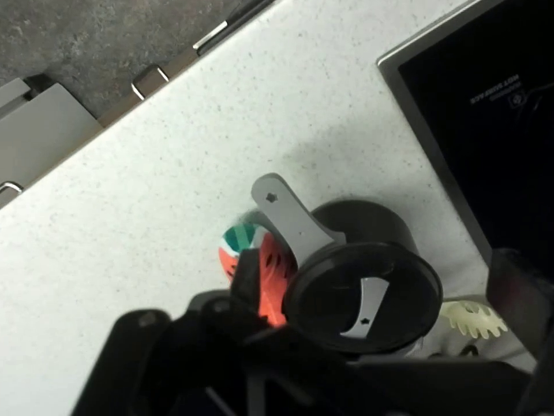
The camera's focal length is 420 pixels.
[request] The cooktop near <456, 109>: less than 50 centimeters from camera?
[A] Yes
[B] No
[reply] [A] Yes
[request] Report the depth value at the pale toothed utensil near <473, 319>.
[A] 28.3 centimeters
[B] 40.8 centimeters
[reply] [B] 40.8 centimeters
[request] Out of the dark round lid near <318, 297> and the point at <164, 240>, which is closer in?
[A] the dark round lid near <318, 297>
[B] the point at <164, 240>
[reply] [A] the dark round lid near <318, 297>
